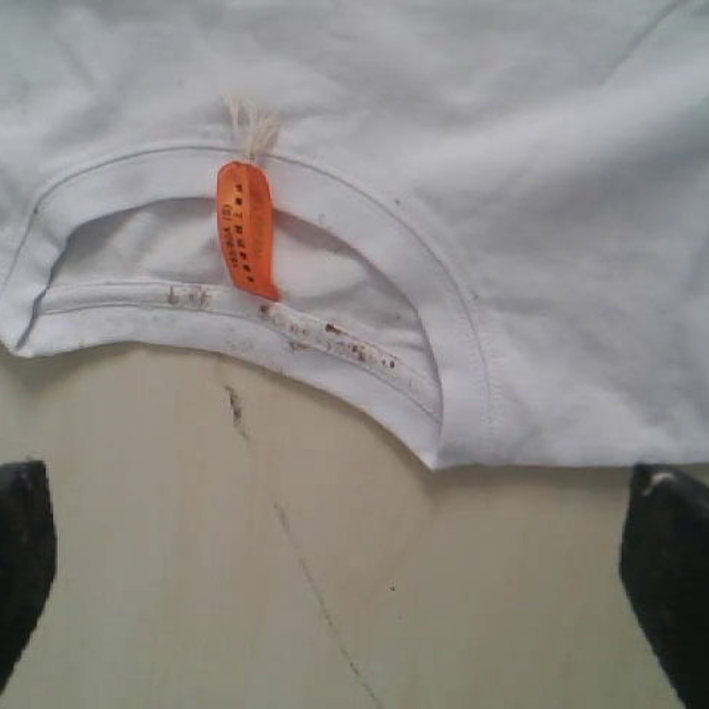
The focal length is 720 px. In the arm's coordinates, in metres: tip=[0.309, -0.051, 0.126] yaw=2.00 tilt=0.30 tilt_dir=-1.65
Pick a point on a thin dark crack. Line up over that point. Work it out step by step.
Thin dark crack: pixel (302, 560)
Going straight down, the gripper lands at: (444, 330)
Offset right in the picture: about -0.052 m
Offset up in the picture: about -0.096 m
Picture right, in the arm's axes = (cos(yaw), sin(yaw)) = (cos(2.00), sin(2.00)) = (-0.416, 0.909)
Picture up, in the arm's axes = (-sin(yaw), cos(yaw)) = (-0.909, -0.416)
Move = offset right * picture right + offset up * picture up = -0.052 * (-0.416, 0.909) + (-0.096) * (-0.909, -0.416) = (0.109, -0.007) m
New position = tip + move = (0.309, -0.051) + (0.109, -0.007) = (0.418, -0.058) m
Length of the move = sqrt(0.109^2 + (-0.007)^2) = 0.109 m
Lined up to begin with (within 0.02 m)? 0.109 >= 0.02, so no
